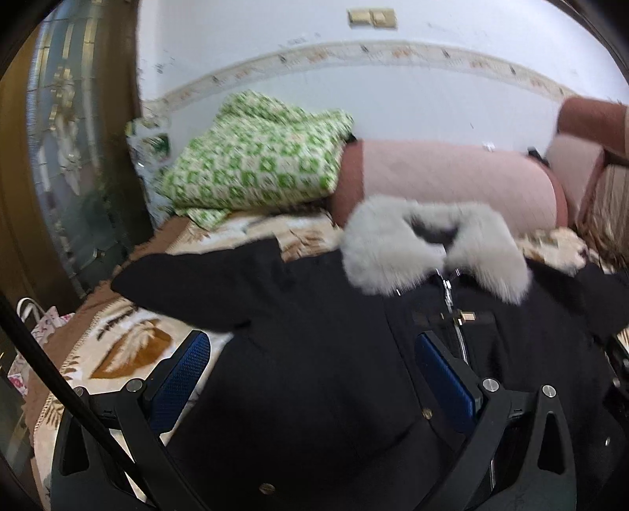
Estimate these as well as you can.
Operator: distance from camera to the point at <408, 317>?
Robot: 11 in
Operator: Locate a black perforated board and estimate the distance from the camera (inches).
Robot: black perforated board not visible
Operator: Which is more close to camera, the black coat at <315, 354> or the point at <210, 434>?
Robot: the point at <210, 434>
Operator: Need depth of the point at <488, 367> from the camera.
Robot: 8 in
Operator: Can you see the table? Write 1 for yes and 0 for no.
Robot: 0
